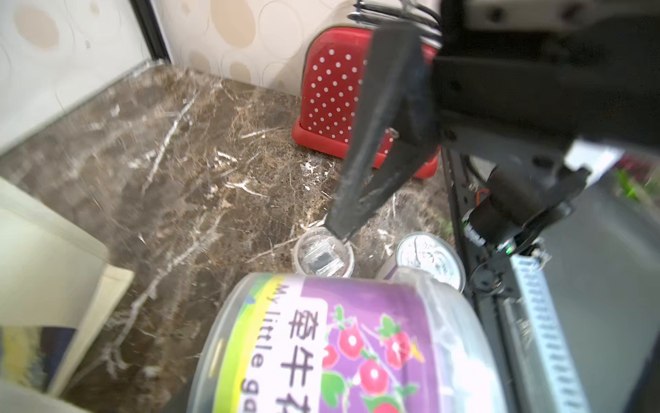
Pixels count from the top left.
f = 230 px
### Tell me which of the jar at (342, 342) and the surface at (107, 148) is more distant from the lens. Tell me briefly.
It would be the surface at (107, 148).

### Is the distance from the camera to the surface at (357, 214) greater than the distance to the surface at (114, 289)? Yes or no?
No.

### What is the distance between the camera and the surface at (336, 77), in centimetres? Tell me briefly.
34 cm from the camera.

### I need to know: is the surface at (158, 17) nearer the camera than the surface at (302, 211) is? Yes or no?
No.

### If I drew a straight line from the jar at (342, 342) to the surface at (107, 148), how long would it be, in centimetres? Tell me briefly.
It's about 50 cm.

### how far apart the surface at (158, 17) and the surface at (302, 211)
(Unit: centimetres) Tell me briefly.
Best guess: 60 cm.

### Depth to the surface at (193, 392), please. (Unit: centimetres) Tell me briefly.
Depth: 5 cm.

